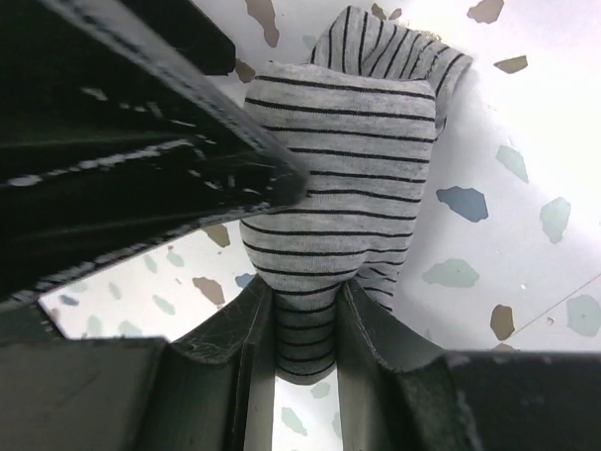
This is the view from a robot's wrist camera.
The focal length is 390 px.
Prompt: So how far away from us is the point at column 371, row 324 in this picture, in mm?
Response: 88

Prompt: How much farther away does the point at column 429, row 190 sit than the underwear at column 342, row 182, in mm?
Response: 38

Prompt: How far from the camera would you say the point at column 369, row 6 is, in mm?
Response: 146

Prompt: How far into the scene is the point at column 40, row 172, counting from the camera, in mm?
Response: 70

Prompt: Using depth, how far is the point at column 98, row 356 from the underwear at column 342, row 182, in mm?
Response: 85

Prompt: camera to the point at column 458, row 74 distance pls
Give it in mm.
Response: 127

